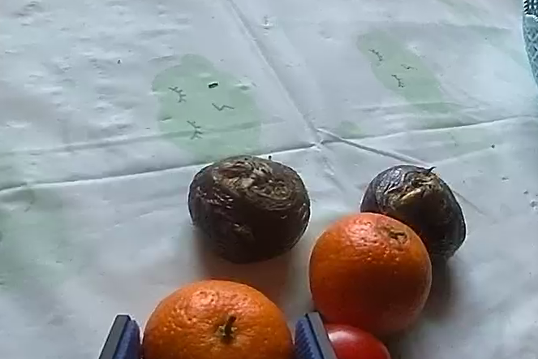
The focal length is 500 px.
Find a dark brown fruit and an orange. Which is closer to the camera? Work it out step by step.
Dark brown fruit: at (251, 205), depth ~ 15.2 cm
Orange: at (219, 344), depth ~ 11.4 cm
Compare the depths: 11.4 < 15.2
Closer: orange
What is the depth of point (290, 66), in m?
0.239
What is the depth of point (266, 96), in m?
0.221
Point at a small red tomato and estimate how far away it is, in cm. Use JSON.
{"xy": [359, 348], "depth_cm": 12.7}
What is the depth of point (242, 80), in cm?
22.5
